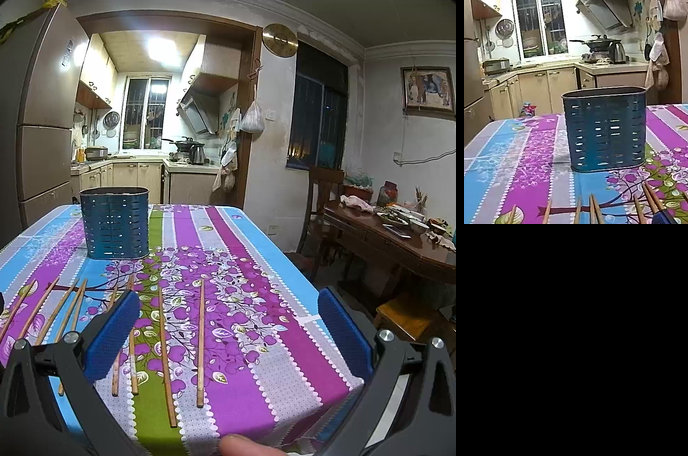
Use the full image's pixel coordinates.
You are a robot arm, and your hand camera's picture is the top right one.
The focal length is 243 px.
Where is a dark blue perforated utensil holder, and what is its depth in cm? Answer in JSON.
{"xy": [605, 129], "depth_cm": 41.4}
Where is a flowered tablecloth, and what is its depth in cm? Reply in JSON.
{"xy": [511, 157], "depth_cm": 55.6}
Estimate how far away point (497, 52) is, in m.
3.386
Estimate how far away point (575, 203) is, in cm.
36.2
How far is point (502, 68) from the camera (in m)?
2.978
